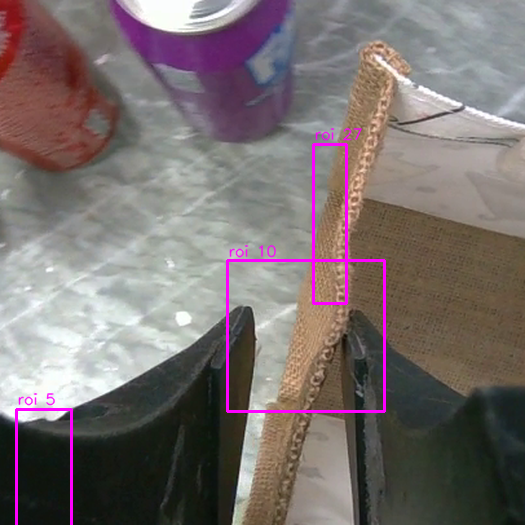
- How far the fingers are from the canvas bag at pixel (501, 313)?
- 163 mm.
